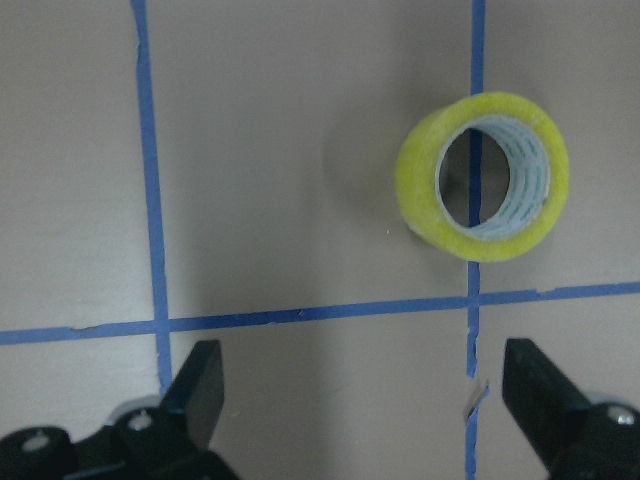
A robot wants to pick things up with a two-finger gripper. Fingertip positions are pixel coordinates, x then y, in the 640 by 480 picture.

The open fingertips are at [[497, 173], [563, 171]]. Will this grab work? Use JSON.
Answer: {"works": true}

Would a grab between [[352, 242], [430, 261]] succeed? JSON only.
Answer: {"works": false, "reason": "finger_hits_object"}

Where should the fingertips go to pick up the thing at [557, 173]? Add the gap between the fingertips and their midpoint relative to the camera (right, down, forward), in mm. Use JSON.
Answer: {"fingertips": [[473, 142], [476, 83]], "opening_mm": 41, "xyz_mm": [106, -90, 337]}

